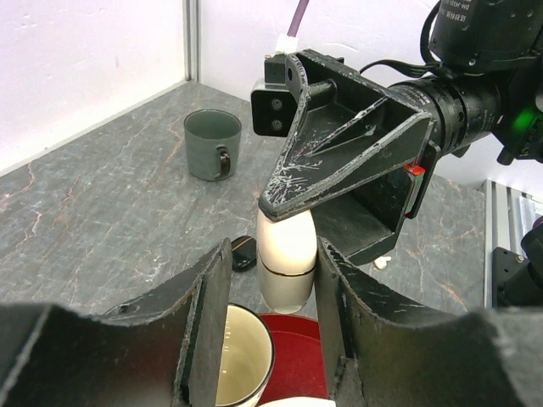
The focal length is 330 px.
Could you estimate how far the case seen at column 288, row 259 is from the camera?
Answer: 4.8 inches
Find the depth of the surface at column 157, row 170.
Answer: 21.8 inches
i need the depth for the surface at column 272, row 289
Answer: 5.1 inches
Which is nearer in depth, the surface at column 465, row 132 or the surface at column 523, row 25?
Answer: the surface at column 523, row 25
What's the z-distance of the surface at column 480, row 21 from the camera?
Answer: 7.2 inches
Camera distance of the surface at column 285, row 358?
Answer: 14.1 inches
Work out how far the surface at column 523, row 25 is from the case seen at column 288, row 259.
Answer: 7.4 inches
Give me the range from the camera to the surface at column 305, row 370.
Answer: 13.9 inches
